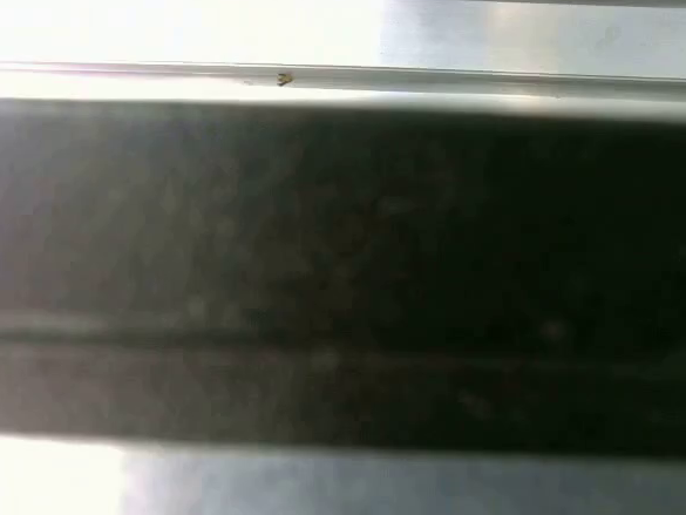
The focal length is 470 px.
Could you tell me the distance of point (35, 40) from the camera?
18.9 cm

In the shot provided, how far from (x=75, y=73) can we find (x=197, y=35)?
5.4cm

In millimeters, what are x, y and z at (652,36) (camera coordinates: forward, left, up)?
(194, -128, 91)

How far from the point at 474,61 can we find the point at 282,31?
0.080 meters

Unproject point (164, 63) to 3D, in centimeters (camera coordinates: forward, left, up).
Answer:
(19.1, 7.4, 8.1)

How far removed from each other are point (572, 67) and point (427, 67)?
6.0 centimetres

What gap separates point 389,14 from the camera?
0.192 metres

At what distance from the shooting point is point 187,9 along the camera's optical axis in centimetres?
19.0

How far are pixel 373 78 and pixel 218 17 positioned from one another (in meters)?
0.069

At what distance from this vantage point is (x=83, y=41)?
0.189m

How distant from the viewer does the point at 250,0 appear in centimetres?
19.1

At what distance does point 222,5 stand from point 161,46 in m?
0.031

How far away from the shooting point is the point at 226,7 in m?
0.191

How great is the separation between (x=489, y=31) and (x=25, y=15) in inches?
7.63

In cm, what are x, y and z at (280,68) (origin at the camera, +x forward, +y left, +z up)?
(19.2, 2.6, 7.8)

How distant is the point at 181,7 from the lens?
190mm

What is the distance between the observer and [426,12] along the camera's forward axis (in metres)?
0.192

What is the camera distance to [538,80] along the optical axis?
0.634 ft
